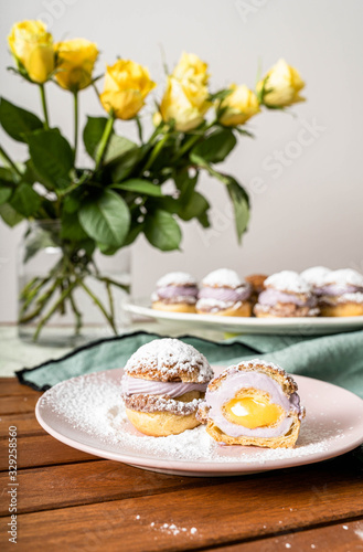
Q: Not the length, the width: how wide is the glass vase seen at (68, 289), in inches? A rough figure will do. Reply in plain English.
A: My estimate is 7in.
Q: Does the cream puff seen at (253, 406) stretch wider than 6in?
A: No.
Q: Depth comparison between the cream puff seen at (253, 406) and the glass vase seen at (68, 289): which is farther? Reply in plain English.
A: Probably the glass vase.
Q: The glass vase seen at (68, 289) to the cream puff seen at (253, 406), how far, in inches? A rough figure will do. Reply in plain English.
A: Roughly 19in in a straight line.
